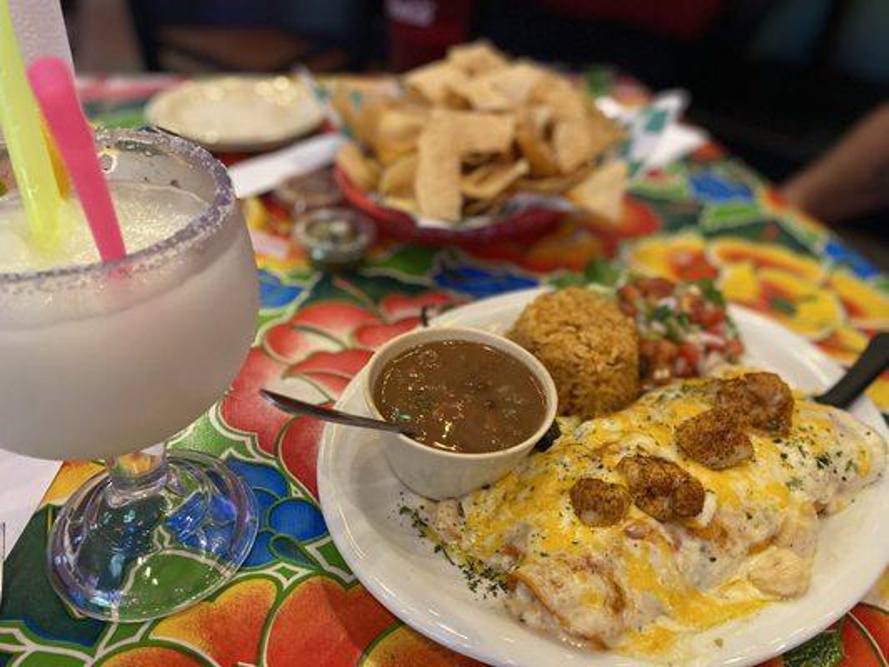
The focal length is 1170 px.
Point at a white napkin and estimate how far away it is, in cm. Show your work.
Pixel: (284, 164)
Edges: (232, 184), (344, 140)
Span in the image = sqrt((344 - 232)^2 + (184 - 140)^2) = 120 px
Physical span: about 9.4 cm
Distance from the camera = focal length * physical span / span in the image = 1170 * 9.4 / 120 = 91.7 cm
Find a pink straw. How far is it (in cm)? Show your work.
Pixel: (77, 152)
Edges: (44, 59), (117, 259)
Span in the image = sqrt((117 - 44)^2 + (259 - 59)^2) = 213 px
Physical span: about 8.3 cm
Distance from the camera = focal length * physical span / span in the image = 1170 * 8.3 / 213 = 45.6 cm
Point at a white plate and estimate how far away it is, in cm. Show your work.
Pixel: (237, 112)
Edges: (145, 112), (322, 112)
Span in the image = 322 - 145 = 177 px
Physical span: about 14.6 cm
Distance from the camera = focal length * physical span / span in the image = 1170 * 14.6 / 177 = 96.5 cm
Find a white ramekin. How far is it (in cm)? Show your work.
Pixel: (442, 462)
Edges: (432, 499), (481, 330)
Span in the image = sqrt((481 - 432)^2 + (499 - 330)^2) = 176 px
Physical span: about 8.8 cm
Distance from the camera = focal length * physical span / span in the image = 1170 * 8.8 / 176 = 58.5 cm
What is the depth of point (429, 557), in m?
0.589
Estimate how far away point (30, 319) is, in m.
0.475
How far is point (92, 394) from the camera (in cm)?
49.6
